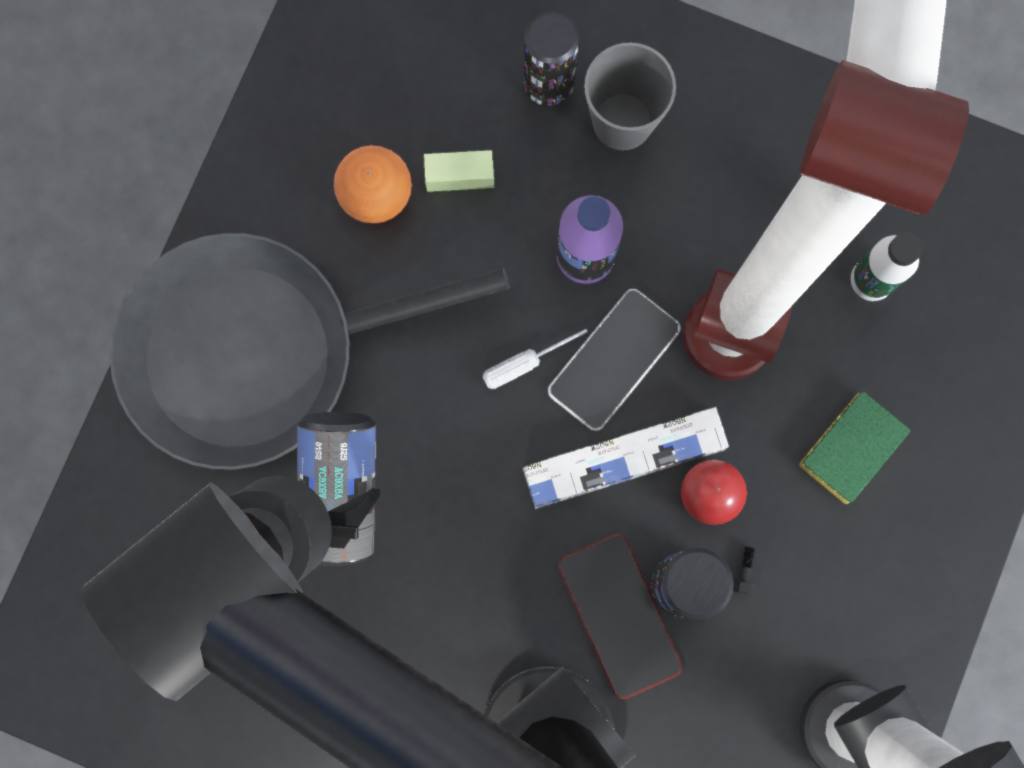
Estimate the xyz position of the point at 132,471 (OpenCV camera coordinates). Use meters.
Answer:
(-0.386, 0.089, 1.542)

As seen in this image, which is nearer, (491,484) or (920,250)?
(920,250)

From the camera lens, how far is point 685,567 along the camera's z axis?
1.406m

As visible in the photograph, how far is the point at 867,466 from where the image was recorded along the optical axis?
1.515 m

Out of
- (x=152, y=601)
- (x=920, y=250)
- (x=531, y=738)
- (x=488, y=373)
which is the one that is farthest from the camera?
(x=488, y=373)

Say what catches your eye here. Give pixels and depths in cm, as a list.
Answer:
- phone [614,359]: 154.9 cm
- can [550,58]: 146.5 cm

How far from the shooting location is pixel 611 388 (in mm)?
1545

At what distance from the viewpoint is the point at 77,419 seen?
2461 millimetres

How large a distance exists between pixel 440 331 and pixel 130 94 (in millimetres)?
1209

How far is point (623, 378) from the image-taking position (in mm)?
1546

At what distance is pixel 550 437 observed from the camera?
1546 mm

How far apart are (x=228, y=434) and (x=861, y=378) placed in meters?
0.650

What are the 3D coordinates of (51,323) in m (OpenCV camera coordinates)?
(-0.755, -0.099, 2.484)

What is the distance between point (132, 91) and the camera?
100.03 inches

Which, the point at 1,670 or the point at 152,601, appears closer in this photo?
the point at 152,601

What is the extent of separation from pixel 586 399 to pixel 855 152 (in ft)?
2.301

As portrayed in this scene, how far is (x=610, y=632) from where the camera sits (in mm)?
1509

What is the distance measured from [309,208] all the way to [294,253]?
0.074 m
